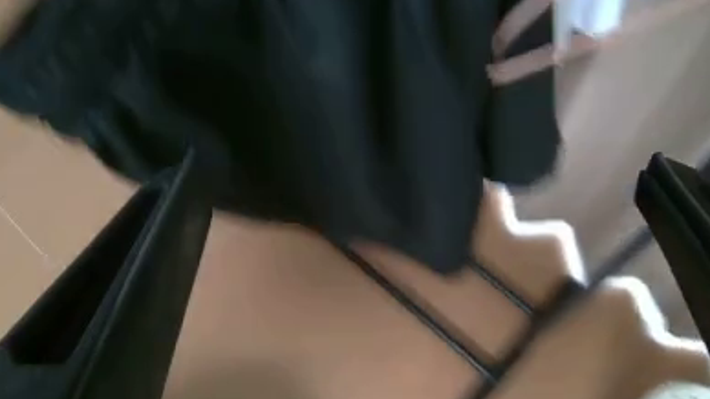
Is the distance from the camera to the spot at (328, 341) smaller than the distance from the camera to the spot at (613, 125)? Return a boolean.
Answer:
false
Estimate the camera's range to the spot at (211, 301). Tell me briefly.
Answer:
Around 1.34 meters.
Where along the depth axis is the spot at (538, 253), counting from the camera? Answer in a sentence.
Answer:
The depth is 1.36 meters.
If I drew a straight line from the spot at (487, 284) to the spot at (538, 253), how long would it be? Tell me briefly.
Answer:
Straight line: 0.14 meters.
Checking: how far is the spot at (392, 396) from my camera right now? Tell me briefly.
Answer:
Around 1.24 meters.
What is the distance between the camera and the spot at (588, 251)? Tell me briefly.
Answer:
Around 1.30 meters.
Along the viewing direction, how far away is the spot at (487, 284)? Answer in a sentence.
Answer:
It's roughly 1.33 meters from the lens.
